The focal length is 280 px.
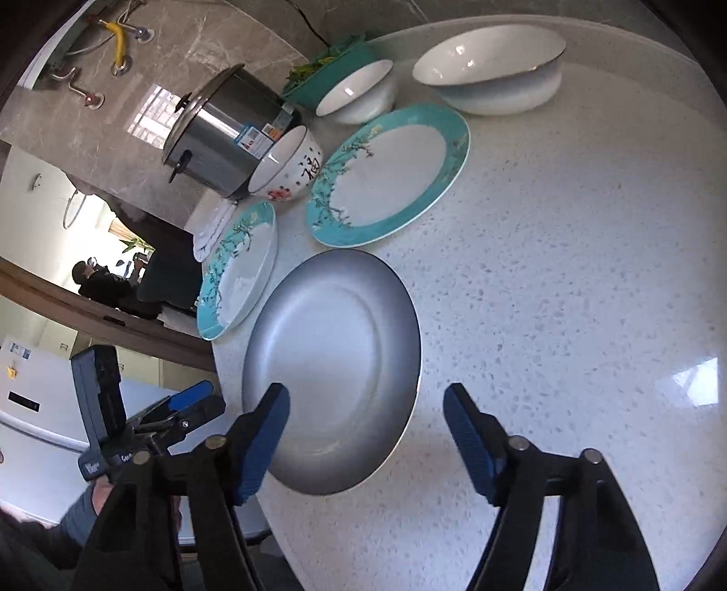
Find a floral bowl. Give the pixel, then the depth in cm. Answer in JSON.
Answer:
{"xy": [289, 166], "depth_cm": 26.7}

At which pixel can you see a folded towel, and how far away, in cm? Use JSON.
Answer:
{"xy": [214, 223], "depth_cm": 51.1}

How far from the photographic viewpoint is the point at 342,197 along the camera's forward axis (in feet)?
0.881

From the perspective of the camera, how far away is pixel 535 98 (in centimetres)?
13.0

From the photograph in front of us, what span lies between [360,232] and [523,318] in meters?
0.148

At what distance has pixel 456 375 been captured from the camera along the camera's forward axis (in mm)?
153

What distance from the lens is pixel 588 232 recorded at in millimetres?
123

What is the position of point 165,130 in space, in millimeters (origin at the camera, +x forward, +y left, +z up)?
(421, 463, 419)

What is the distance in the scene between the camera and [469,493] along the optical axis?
0.402 feet

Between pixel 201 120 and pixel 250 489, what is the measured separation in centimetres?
47.8

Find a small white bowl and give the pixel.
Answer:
(359, 91)

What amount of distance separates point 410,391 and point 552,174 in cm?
17.5

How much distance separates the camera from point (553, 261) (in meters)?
0.135

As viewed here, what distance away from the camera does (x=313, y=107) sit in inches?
15.08

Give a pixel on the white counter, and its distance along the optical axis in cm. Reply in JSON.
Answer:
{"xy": [568, 273], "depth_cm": 12.7}

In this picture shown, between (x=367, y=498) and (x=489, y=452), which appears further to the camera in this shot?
(x=367, y=498)

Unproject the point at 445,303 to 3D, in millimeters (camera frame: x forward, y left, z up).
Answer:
(174, -51, 5)

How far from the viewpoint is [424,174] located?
8.46 inches

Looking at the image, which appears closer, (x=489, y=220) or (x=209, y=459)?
(x=209, y=459)

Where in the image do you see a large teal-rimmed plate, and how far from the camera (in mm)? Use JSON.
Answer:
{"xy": [239, 268], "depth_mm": 376}

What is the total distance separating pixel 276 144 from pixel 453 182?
0.271 metres

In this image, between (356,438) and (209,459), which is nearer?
(209,459)

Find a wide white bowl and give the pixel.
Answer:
[491, 68]
